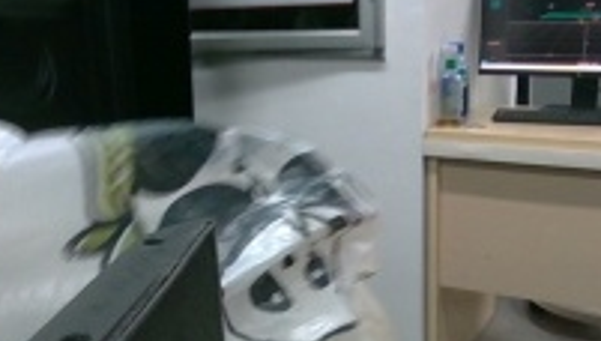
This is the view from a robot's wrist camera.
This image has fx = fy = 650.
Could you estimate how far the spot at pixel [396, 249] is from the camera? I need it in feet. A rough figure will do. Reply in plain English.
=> The distance between the camera and the spot at pixel [396, 249] comes out to 6 ft.
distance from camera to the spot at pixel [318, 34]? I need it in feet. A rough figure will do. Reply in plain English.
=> The spot at pixel [318, 34] lies at roughly 5 ft from the camera.
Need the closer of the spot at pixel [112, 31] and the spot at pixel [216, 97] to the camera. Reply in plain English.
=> In this photo, of the spot at pixel [112, 31] and the spot at pixel [216, 97], the one closer to the camera is the spot at pixel [112, 31].
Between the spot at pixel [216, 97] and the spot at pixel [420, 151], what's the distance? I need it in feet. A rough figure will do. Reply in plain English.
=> The actual distance between the spot at pixel [216, 97] and the spot at pixel [420, 151] is close to 2 ft.
